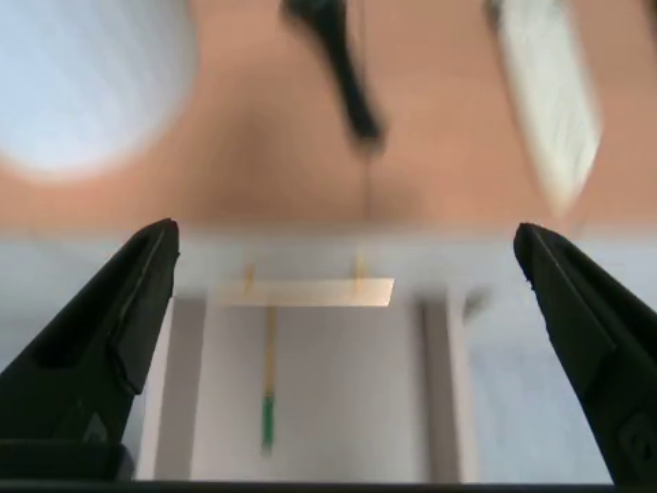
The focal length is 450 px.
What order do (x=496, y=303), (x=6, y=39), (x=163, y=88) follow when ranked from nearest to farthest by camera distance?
(x=6, y=39)
(x=163, y=88)
(x=496, y=303)

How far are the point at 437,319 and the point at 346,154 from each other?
350 millimetres

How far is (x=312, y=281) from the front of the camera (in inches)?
15.01

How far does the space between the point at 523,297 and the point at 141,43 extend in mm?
418

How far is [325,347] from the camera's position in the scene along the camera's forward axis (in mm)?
650

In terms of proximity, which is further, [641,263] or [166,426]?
[166,426]

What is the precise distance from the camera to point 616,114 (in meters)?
0.308

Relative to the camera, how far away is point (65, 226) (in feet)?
0.895

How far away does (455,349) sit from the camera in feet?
1.710

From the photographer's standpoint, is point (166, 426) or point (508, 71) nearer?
point (508, 71)

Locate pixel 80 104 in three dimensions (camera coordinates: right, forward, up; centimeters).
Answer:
(-13.1, 23.1, 7.5)

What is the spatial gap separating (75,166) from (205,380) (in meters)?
0.429

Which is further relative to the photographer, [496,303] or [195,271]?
[496,303]

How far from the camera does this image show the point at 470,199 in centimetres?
27.9

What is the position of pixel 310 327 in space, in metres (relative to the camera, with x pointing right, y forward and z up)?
(-0.028, 0.655, -0.119)

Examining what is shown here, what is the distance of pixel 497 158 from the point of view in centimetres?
29.0

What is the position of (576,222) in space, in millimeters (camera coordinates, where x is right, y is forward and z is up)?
(151, 276, 15)

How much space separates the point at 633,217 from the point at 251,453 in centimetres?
54.1

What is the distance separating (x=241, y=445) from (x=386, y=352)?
240mm

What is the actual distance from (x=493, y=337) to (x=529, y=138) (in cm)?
48.4

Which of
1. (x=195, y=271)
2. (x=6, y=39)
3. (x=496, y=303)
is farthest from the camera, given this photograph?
(x=496, y=303)

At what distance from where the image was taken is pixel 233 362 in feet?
2.106

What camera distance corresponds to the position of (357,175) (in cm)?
28.5
